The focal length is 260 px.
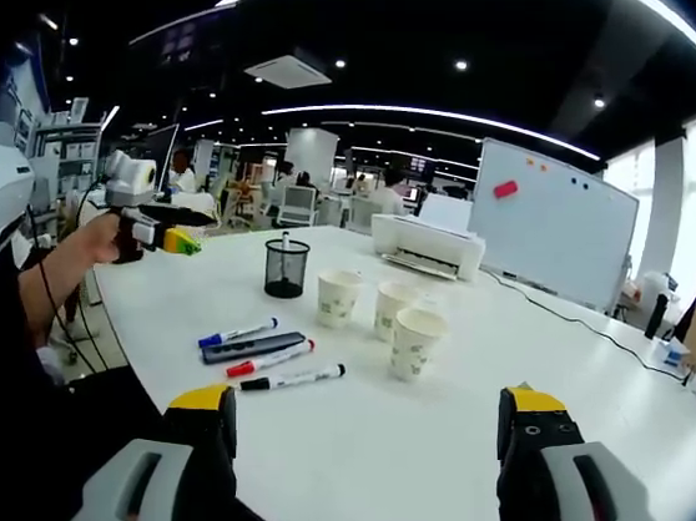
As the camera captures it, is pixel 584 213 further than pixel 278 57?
No

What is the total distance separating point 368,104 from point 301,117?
62.56 inches

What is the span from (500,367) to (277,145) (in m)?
5.59

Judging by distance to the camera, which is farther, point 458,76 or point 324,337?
point 458,76

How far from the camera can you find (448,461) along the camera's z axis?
191mm

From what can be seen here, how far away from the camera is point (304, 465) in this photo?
0.18 meters

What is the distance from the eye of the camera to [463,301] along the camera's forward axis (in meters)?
0.66

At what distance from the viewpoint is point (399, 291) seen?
43.0 centimetres

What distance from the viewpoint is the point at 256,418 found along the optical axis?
0.22 m

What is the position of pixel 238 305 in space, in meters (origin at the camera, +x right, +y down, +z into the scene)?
(-0.198, 0.080, 0.439)

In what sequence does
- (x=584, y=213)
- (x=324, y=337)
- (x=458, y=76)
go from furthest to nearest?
1. (x=458, y=76)
2. (x=584, y=213)
3. (x=324, y=337)

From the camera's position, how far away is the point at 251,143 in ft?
16.38

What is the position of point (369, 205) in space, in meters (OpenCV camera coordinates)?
(0.234, -0.609, 2.823)

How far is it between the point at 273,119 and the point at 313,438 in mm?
5830

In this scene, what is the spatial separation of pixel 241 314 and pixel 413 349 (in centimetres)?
28.6

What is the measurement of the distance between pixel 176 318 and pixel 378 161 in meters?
4.95

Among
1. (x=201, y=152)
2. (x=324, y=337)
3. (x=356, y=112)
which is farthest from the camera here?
(x=201, y=152)

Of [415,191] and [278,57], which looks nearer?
[278,57]

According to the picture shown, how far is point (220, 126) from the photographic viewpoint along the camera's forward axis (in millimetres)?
5074

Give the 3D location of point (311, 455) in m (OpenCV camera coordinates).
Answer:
(-0.037, 0.178, 0.190)

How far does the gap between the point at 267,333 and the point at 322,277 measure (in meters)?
0.13

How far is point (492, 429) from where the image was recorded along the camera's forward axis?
0.762ft

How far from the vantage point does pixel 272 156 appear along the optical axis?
4965 mm
